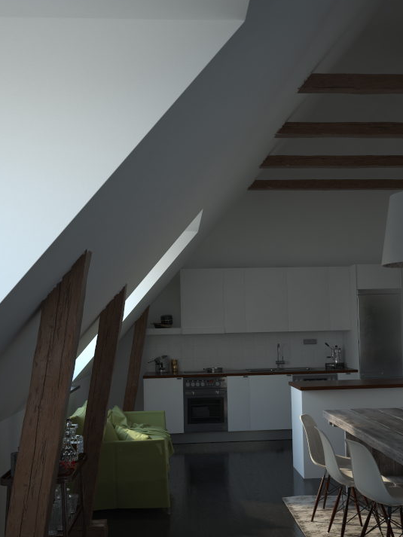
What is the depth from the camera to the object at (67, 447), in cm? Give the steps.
Opposite edges: (69, 418), (60, 473)
Real size across the line of sight ≈ 33.0 cm
Size in the image = √((69 − 60)² + (473 − 418)²) = 56 px
Focal length ≈ 670 px
Depth = focal length × real size / size in the image = 670 × 33.0 / 56 = 394.8 cm
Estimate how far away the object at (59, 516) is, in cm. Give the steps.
Opposite edges: (60, 498), (60, 533)
Real size across the line of sight ≈ 19.6 cm
Size in the image = 533 − 498 = 35 px
Depth = focal length × real size / size in the image = 670 × 19.6 / 35 = 375.2 cm
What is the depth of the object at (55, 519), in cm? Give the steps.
Opposite edges: (59, 500), (54, 535)
Real size across the line of sight ≈ 19.8 cm
Size in the image = √((59 − 54)² + (535 − 500)²) = 35 px
Depth = focal length × real size / size in the image = 670 × 19.8 / 35 = 379.0 cm
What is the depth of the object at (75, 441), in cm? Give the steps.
Opposite edges: (76, 424), (77, 459)
Real size across the line of sight ≈ 22.4 cm
Size in the image = √((77 − 76)² + (459 − 424)²) = 35 px
Depth = focal length × real size / size in the image = 670 × 22.4 / 35 = 428.8 cm
